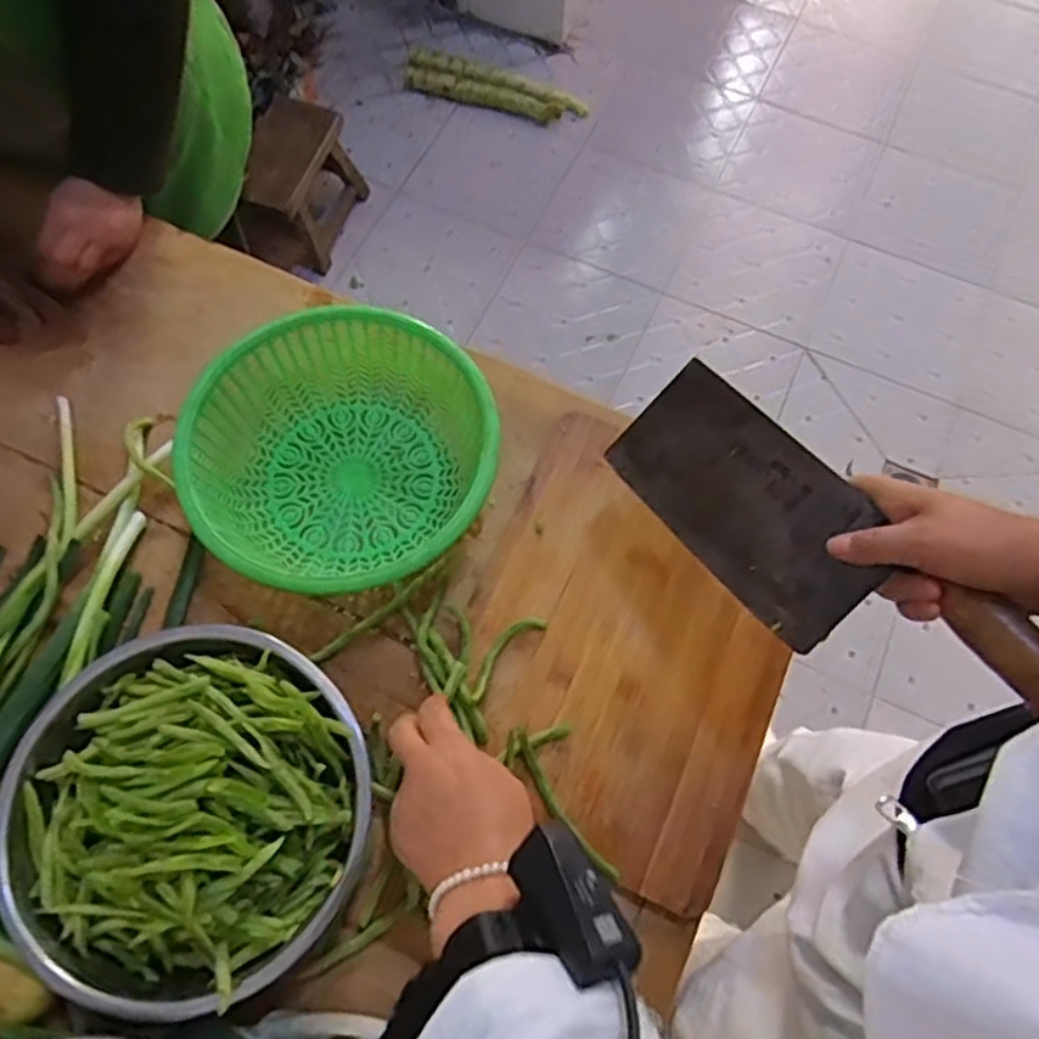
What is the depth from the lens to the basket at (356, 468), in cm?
60.5
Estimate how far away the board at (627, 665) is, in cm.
57.9
